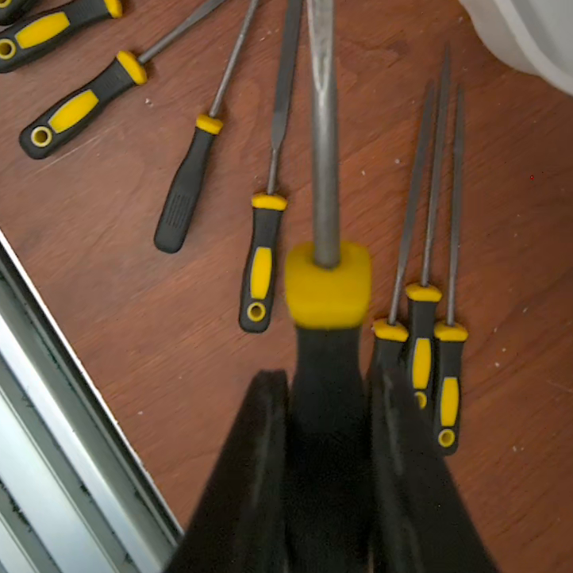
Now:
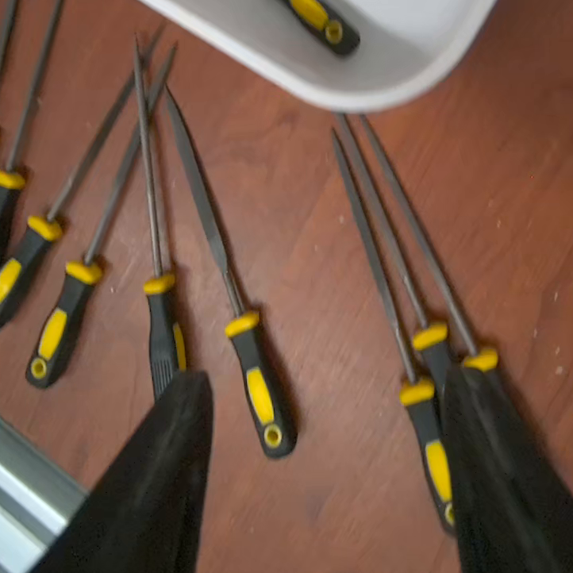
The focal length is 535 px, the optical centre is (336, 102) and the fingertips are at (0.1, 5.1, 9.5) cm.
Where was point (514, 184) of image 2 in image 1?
[543, 211]
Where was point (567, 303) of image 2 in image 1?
[529, 319]
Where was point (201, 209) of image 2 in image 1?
[281, 79]
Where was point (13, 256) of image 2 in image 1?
[64, 9]
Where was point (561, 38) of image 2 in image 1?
out of view
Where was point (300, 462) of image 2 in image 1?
[256, 340]
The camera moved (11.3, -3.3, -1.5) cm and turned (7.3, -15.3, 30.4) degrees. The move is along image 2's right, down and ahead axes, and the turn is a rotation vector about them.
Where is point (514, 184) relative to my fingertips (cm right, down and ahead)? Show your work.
In image 1: (543, 211)
Lens distortion: small
Corrected for the turn = (543, 211) rotated by (-7.3, 15.3, -30.4) degrees = (786, 119)
Shift in x = 786 - 514 = 272 px
Pixels from centre = 786 - 336 = 450 px
Depth = (focal length * move right - pixels from centre * move ahead) / shift = (535 * 11.3 - 450 * (-1.5)) / 272 = (6045.5 - (-675)) / 272 = 6720.5 / 272 = 24.7 cm
Right of the camera ~ 8.3 cm
Down from the camera ~ 3.5 cm
From the fingertips = (right, down, depth) - fingertips = (8.3, 3.5, 24.7) - (0.1, 5.1, 9.5) = (8.2, -1.6, 15.2) cm
Between the fingers? no
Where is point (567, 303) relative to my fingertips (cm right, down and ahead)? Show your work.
In image 1: (529, 319)
Lens distortion: small
Corrected for the turn = (529, 319) rotated by (-7.3, 15.3, -30.4) degrees = (855, 244)
Shift in x = 855 - 567 = 288 px
Pixels from centre = 855 - 336 = 519 px
Depth = (focal length * move right - pixels from centre * move ahead) / shift = (535 * 11.3 - 519 * (-1.5)) / 288 = (6045.5 - (-778.5)) / 288 = 6824 / 288 = 23.7 cm
Right of the camera ~ 10.3 cm
Down from the camera ~ 8.3 cm
From the fingertips = (right, down, depth) - fingertips = (10.3, 8.3, 23.7) - (0.1, 5.1, 9.5) = (10.2, 3.2, 14.2) cm
Between the fingers? no
